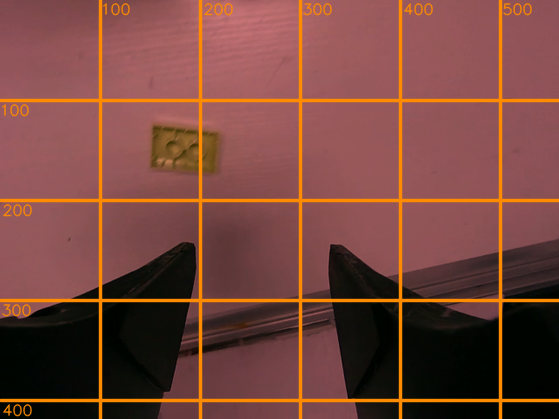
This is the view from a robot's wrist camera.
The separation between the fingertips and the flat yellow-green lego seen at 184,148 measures 5.4 inches.
